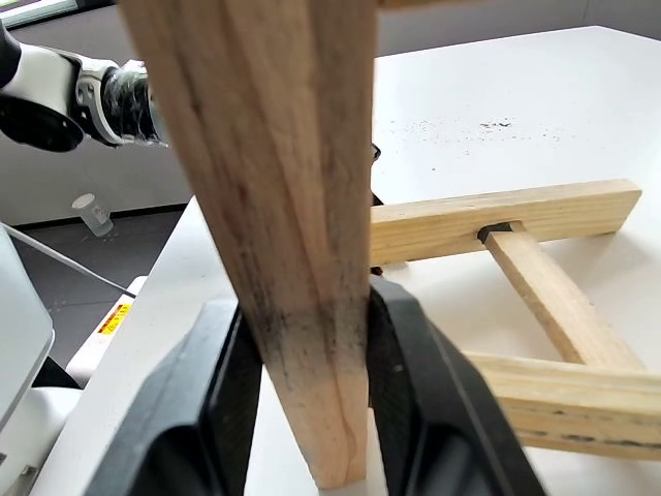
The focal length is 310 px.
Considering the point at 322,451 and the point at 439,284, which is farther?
the point at 439,284

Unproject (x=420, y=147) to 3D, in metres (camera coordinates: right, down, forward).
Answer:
(0.111, -0.139, 0.366)

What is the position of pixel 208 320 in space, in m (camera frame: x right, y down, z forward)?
(-0.028, 0.013, 0.075)

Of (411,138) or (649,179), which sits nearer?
(649,179)

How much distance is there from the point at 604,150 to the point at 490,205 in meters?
0.207

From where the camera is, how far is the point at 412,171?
1.090 ft

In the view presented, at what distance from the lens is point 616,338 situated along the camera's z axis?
0.454 ft

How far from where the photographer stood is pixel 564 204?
0.656 feet

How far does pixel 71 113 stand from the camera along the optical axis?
310mm

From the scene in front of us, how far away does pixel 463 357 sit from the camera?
6.5cm

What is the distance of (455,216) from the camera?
198 millimetres

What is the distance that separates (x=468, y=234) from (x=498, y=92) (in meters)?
0.365

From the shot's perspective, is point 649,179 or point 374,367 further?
point 649,179

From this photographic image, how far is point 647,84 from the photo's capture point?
39.6 centimetres

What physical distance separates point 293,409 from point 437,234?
0.487ft

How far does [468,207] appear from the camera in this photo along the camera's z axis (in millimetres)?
198

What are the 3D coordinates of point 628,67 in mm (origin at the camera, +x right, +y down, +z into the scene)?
(440, -288, 444)

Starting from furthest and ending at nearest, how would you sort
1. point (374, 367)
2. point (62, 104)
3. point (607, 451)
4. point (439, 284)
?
point (62, 104)
point (439, 284)
point (607, 451)
point (374, 367)

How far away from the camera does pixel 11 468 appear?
0.155 m

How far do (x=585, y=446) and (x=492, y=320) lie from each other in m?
0.081

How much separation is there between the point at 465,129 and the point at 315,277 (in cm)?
39.3

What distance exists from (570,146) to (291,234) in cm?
37.5

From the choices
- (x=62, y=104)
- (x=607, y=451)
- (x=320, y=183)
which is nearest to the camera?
(x=320, y=183)
